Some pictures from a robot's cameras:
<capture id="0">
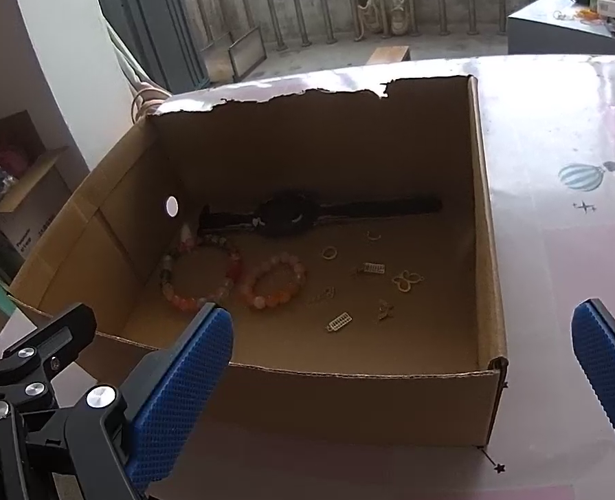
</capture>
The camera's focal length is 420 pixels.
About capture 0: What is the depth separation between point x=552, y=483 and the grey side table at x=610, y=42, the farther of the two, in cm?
Around 47.6 centimeters
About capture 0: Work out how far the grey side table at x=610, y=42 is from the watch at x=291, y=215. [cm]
Around 82.4 centimeters
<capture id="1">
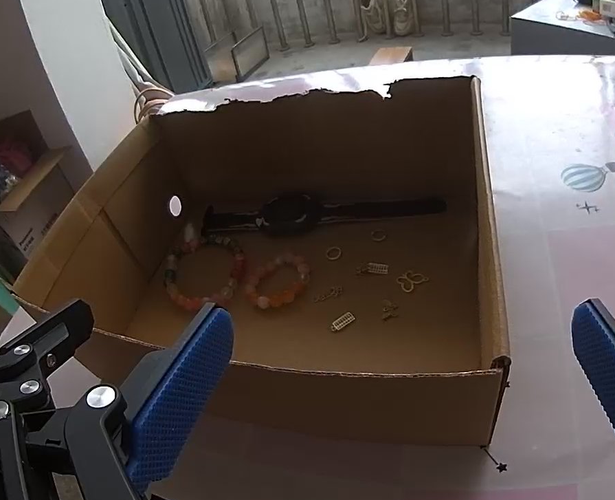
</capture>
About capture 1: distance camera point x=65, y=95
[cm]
Around 101.8 centimeters
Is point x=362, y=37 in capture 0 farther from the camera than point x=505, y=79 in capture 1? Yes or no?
Yes
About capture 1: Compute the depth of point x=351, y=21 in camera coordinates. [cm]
Around 197.5 centimeters
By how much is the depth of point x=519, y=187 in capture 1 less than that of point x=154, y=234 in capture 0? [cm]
6.0 centimeters
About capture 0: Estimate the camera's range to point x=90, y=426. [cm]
Around 7.2 centimeters
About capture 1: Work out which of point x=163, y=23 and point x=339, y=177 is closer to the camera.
Point x=339, y=177
